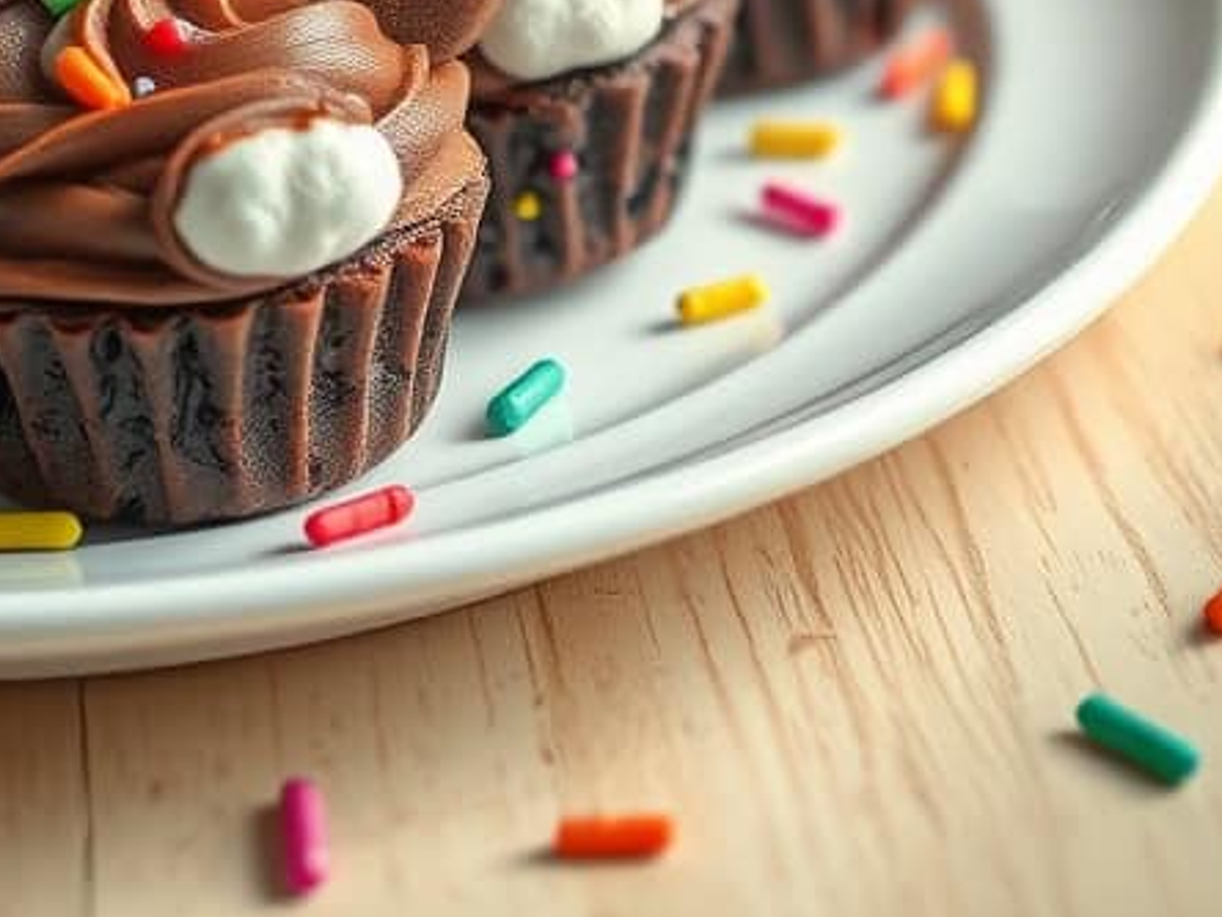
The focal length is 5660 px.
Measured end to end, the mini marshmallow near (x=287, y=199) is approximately 0.02 m.
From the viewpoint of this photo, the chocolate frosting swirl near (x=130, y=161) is 0.48 m away.
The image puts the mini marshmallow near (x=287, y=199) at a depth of 0.47 m.
